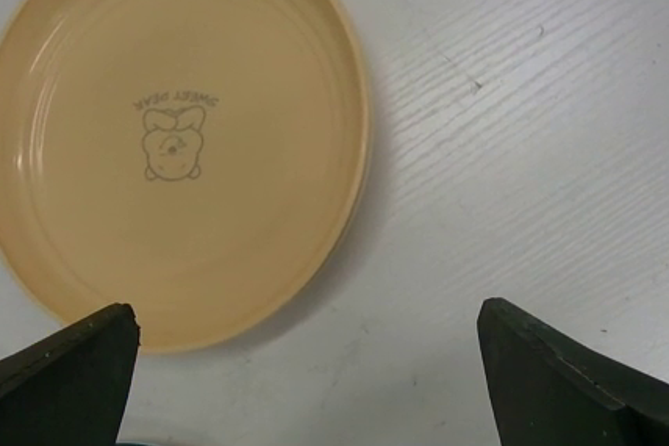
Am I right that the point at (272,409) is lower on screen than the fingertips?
yes

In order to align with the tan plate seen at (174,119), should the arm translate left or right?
left

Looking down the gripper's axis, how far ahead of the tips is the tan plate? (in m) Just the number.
0.151

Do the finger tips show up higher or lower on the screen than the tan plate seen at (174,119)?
lower

